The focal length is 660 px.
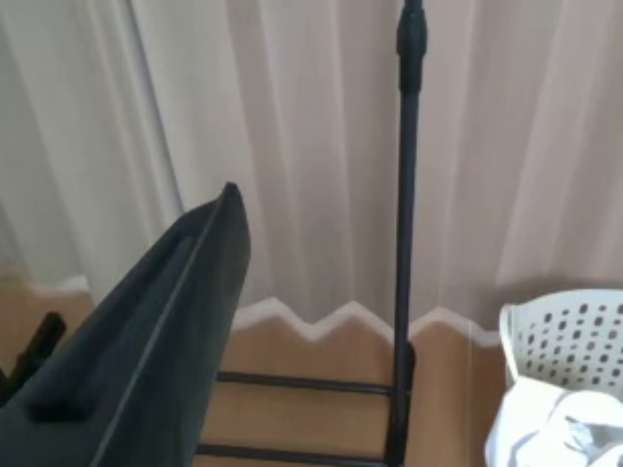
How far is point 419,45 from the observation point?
69.1cm

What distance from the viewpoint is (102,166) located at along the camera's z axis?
1268 millimetres

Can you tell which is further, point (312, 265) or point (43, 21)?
point (312, 265)

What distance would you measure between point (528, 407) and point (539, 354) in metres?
0.281

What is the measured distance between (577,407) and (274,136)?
2.105 ft

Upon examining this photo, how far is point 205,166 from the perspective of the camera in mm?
1197

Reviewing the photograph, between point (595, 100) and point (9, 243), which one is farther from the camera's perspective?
point (9, 243)

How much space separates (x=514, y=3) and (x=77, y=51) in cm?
68.6

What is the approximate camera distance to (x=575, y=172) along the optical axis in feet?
3.572

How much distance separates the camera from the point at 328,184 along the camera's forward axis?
3.989 feet

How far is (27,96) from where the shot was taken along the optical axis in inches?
45.68

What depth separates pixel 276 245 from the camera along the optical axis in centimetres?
131.5

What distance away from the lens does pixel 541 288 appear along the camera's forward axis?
1.296m

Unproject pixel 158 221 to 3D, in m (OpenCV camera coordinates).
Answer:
(-0.268, -0.021, 1.274)

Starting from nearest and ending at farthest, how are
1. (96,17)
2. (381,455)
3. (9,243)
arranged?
(96,17) < (381,455) < (9,243)

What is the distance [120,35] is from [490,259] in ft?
2.449

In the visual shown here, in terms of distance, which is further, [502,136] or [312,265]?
[312,265]

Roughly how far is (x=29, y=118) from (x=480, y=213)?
0.794m

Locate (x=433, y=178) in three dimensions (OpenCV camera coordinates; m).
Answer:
(0.224, -0.099, 1.171)

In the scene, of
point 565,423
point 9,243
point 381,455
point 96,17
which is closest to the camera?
point 565,423

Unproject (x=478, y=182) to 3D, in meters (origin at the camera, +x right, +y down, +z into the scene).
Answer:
(0.305, -0.092, 1.160)

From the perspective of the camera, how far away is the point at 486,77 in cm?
102.1

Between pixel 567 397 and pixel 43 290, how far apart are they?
3.727ft
